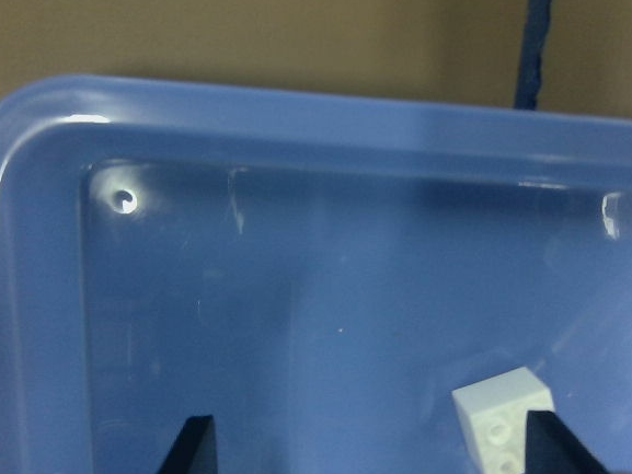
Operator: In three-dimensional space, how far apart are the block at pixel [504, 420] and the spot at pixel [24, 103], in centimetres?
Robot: 18.7 cm
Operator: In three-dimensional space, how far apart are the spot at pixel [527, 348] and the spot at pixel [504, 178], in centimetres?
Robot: 7.1 cm
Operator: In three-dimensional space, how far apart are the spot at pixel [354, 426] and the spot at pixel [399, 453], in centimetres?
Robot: 2.4 cm
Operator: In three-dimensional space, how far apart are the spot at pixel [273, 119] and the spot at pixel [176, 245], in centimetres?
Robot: 6.3 cm
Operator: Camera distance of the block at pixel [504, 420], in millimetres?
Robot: 186 mm
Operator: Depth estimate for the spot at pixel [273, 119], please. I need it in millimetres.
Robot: 146 mm
